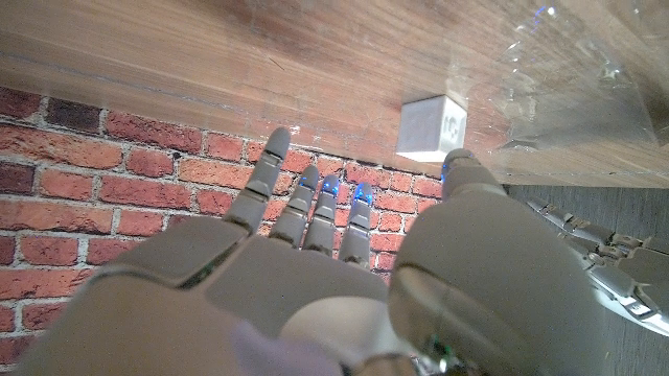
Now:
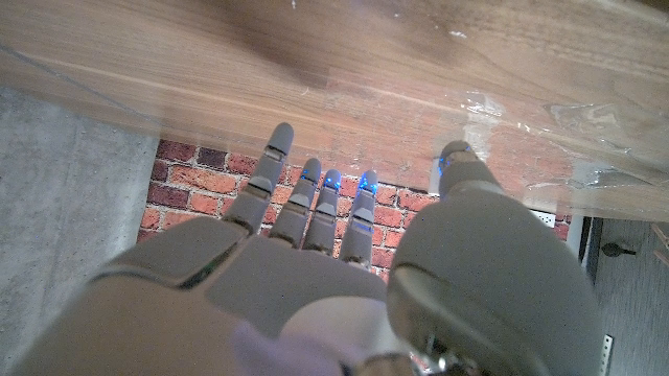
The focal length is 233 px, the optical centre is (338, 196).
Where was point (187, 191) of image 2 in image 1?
[32, 167]
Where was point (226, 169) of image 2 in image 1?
[103, 134]
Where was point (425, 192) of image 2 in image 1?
[373, 164]
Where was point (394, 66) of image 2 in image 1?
out of view
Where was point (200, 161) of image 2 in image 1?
[52, 120]
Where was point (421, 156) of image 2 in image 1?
[385, 107]
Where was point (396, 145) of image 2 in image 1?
[355, 79]
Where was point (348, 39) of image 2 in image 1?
out of view
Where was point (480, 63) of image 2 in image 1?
out of view
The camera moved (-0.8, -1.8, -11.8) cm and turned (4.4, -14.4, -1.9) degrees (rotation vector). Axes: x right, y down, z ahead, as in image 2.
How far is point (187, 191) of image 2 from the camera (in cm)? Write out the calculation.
Same point in image 1: (32, 167)
Lens distortion: small
With the camera's turn undone = (32, 167) rotated by (-4.4, 14.4, 1.9) degrees = (156, 183)
Shift in x = 156 − 187 = -31 px
Pixels from centre = 156 − 338 = -182 px
Depth = (focal length × move right − pixels from centre × move ahead) ÷ shift = (233 × (-0.8) − (-182) × (-11.8)) ÷ (-31) = (-186.4 − 2147.6) ÷ (-31) = -2334 ÷ (-31) = 75.3 cm
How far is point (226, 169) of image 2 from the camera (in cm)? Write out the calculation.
Same point in image 1: (103, 134)
Lens distortion: small
With the camera's turn undone = (103, 134) rotated by (-4.4, 14.4, 1.9) degrees = (203, 157)
Shift in x = 203 − 226 = -23 px
Pixels from centre = 203 − 338 = -135 px
Depth = (focal length × move right − pixels from centre × move ahead) ÷ shift = (233 × (-0.8) − (-135) × (-11.8)) ÷ (-23) = (-186.4 − 1593) ÷ (-23) = -1779.4 ÷ (-23) = 77.4 cm
